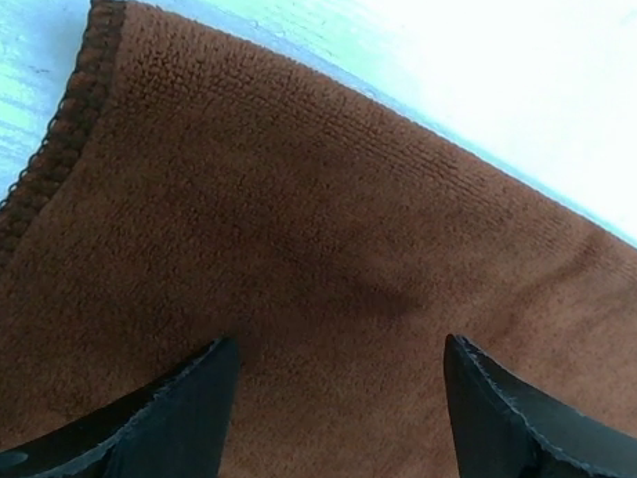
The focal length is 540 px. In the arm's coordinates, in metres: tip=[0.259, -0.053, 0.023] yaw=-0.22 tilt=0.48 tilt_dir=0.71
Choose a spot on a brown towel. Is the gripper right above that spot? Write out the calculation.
Brown towel: at (213, 191)
Where the gripper would land: (331, 321)
Gap right in the picture ≈ -0.028 m
Gap up in the picture ≈ 0.045 m
Picture right, in the arm's axes = (cos(yaw), sin(yaw)) = (cos(-0.22), sin(-0.22)) = (0.976, -0.218)
Picture up, in the arm's axes = (-sin(yaw), cos(yaw)) = (0.218, 0.976)
Move = gap right × picture right + gap up × picture up = -0.028 × (0.976, -0.218) + 0.045 × (0.218, 0.976) = (-0.018, 0.050) m
New position = tip + move = (0.259, -0.053) + (-0.018, 0.050) = (0.241, -0.003) m
Distance to move = √((-0.018)² + 0.050²) = 0.053 m
Lined up (within 0.02 m)? 0.053 ≥ 0.02, so no
